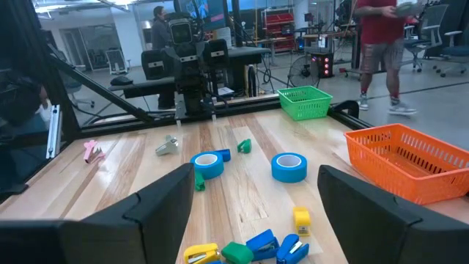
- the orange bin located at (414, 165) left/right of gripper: right
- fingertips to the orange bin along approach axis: 0.255 metres
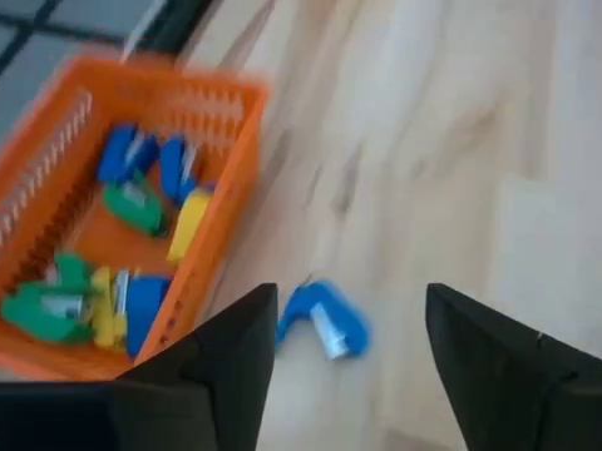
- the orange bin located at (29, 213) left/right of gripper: left
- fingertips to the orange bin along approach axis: 0.097 metres
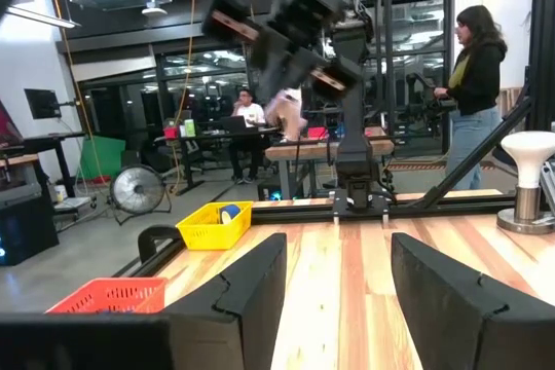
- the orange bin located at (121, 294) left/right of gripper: left
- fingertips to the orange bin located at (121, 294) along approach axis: 0.268 metres
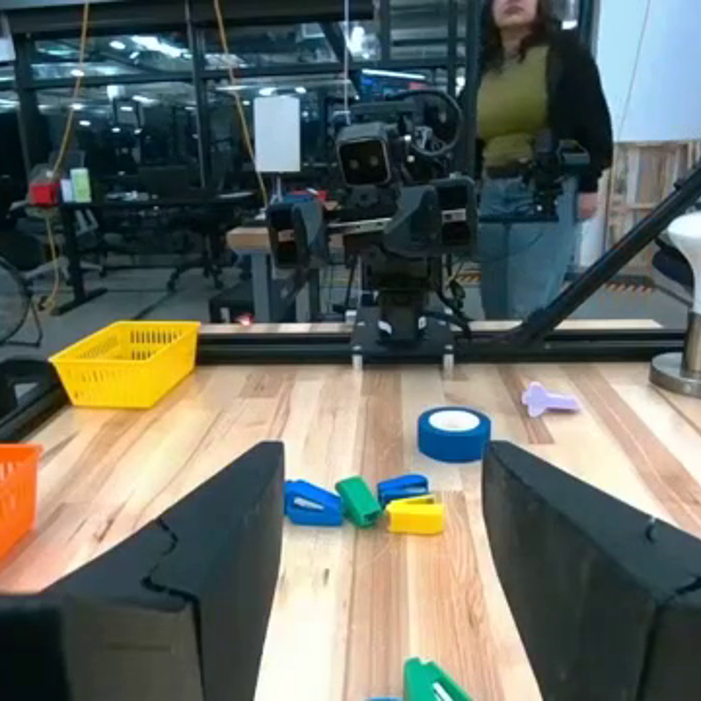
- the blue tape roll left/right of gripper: right
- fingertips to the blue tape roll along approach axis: 0.387 metres
